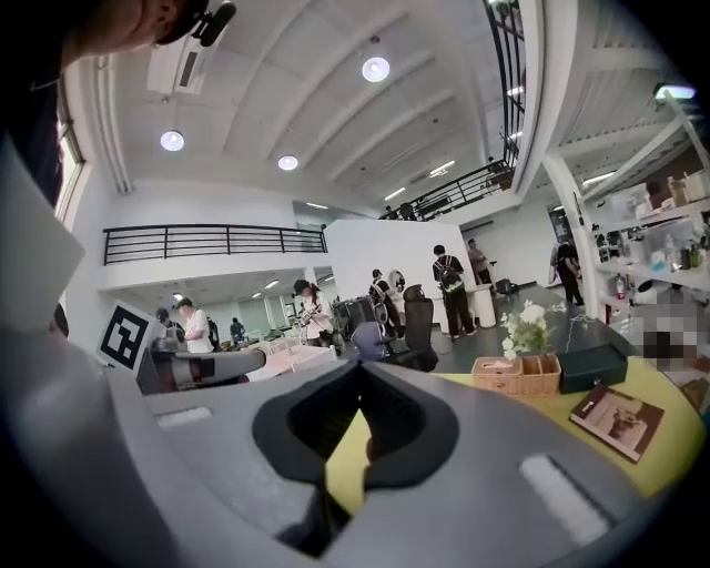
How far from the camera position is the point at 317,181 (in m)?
6.005

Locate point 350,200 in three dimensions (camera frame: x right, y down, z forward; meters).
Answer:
(-0.411, -3.516, 7.069)

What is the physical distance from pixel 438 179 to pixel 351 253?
5.755m

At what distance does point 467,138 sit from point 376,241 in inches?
236.53

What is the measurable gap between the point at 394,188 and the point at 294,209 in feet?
16.337

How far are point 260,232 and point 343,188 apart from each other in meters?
4.310

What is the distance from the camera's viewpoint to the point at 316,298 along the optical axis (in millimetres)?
2014

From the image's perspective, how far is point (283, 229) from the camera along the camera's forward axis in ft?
15.473

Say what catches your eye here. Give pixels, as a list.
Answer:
- brown book (618, 421)

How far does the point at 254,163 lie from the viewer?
430.3 centimetres

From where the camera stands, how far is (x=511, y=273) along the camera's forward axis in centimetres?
415.6

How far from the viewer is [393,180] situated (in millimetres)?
7220

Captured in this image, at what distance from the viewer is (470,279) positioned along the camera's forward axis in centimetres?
295.6

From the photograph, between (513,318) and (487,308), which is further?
(487,308)

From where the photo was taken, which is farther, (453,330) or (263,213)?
(263,213)

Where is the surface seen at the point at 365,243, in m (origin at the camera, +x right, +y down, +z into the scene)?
(0.171, -0.958, 4.456)

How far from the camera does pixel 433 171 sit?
20.796 feet

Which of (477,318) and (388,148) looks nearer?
(477,318)
